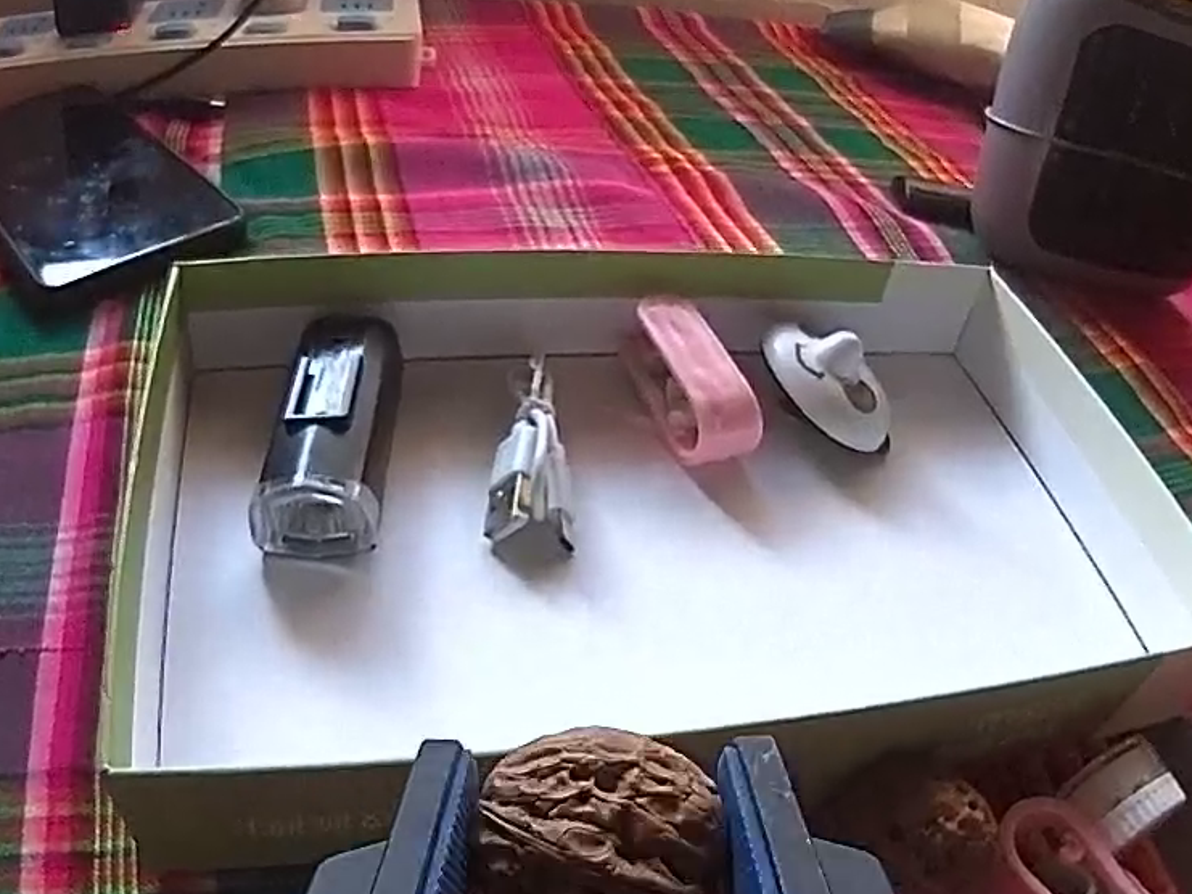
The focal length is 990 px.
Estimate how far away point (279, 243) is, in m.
0.30
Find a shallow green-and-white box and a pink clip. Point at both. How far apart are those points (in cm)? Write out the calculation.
Shallow green-and-white box: pixel (1001, 579), depth ≈ 24.5 cm
Pink clip: pixel (689, 385), depth ≈ 24.4 cm
Difference across the image ≈ 9.7 cm
Depth difference = 24.5 - 24.4 = 0.1 cm
Straight-line distance = sqrt(difference across the image^2 + depth difference^2) = sqrt(9.7^2 + 0.1^2) = 9.7 cm
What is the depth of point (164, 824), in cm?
14.7
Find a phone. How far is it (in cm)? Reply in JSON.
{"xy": [73, 188], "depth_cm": 30.0}
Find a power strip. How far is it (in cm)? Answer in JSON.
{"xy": [349, 36], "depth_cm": 38.7}
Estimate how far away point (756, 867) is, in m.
0.10
